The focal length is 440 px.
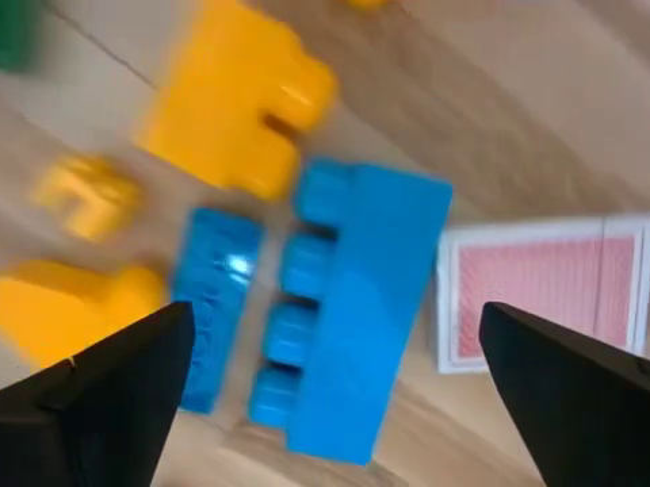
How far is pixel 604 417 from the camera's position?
0.071 meters

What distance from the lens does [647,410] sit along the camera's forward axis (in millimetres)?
64

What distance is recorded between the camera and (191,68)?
16.3cm

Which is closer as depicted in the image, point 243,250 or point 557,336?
point 557,336

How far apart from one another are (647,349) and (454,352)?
10.1cm

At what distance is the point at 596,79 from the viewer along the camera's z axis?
7.70 inches

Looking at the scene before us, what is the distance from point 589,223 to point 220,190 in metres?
0.163

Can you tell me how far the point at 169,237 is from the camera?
20.3 centimetres

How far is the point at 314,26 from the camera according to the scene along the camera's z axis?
18.6 cm

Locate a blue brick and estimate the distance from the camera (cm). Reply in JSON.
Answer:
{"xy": [350, 305], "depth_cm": 18.2}

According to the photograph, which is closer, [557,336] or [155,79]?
[557,336]

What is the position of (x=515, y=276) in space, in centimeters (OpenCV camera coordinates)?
(8.4, 1.5, 19.7)

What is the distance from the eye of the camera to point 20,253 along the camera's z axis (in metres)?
0.201

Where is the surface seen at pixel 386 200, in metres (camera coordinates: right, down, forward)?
(0.024, -0.017, 0.174)

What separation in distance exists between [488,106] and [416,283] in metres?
0.085

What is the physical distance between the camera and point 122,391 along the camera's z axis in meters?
0.070

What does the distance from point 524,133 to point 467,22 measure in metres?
0.054

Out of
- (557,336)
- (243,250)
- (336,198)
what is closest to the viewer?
(557,336)
